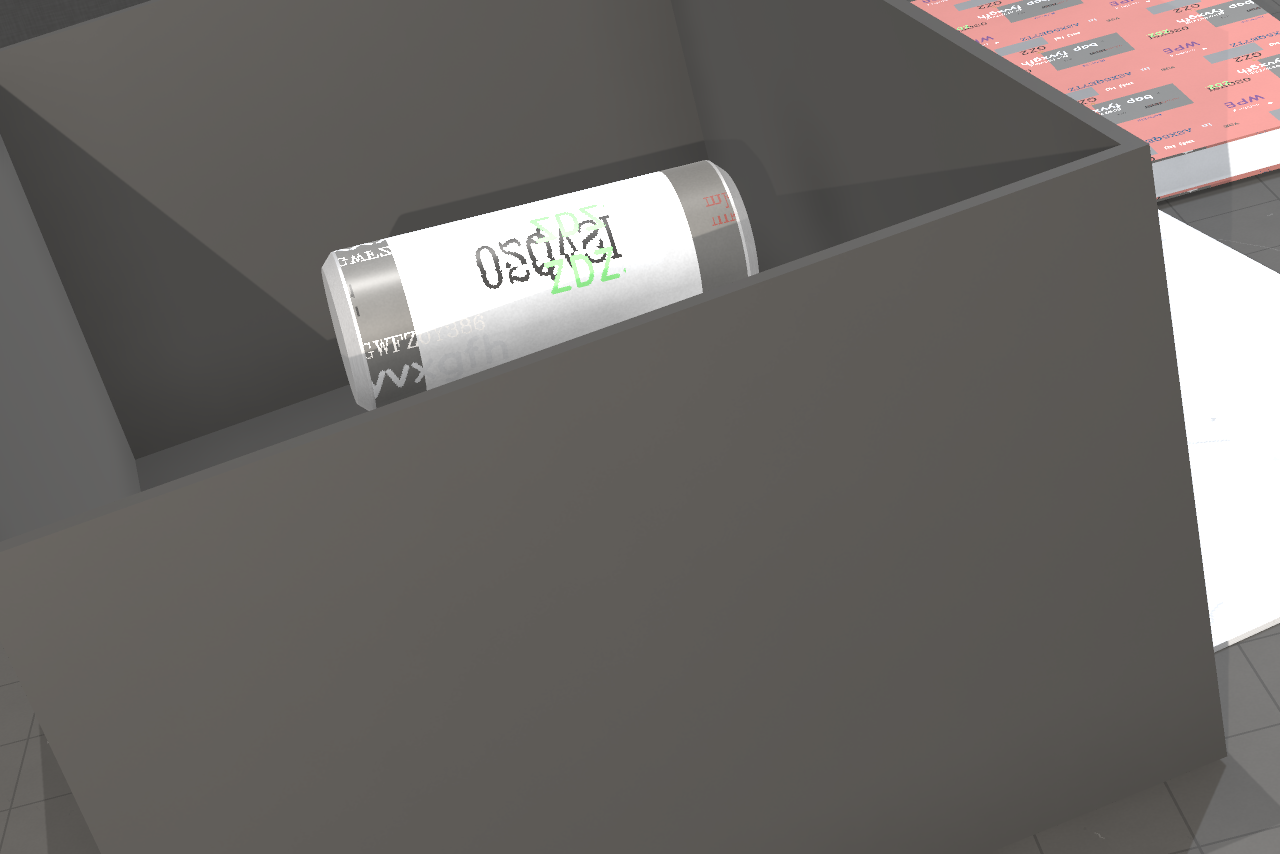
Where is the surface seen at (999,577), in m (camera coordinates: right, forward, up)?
(0.083, 0.486, -0.035)

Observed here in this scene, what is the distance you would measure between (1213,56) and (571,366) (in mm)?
526

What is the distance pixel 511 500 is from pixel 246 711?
2.83 inches

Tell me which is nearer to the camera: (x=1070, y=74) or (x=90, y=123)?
(x=90, y=123)

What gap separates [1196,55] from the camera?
0.876 meters

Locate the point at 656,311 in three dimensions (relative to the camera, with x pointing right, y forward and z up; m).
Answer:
(0.003, 0.436, 0.024)

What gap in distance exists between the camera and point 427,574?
17.40 inches

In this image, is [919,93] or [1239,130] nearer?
[919,93]

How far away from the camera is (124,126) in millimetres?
762

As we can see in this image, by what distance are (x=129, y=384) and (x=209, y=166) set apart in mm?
92

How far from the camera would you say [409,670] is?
451 millimetres

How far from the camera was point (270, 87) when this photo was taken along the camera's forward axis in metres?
0.772

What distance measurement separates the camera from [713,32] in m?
0.756

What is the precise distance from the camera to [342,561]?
0.435 meters

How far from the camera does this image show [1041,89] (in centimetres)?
48.9

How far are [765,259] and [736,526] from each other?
0.353 meters

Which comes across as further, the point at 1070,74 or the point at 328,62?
the point at 1070,74
